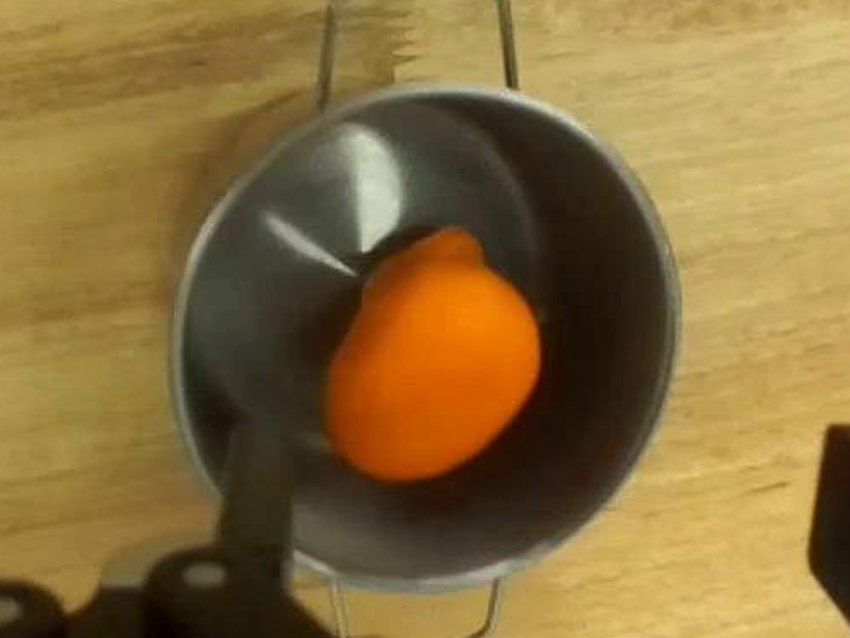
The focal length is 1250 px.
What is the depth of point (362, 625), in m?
0.313
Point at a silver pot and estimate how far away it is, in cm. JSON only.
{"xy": [617, 297], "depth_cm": 25.7}
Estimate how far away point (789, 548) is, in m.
0.326
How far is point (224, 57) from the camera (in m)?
0.275
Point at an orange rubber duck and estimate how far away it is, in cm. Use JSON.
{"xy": [434, 371], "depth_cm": 25.6}
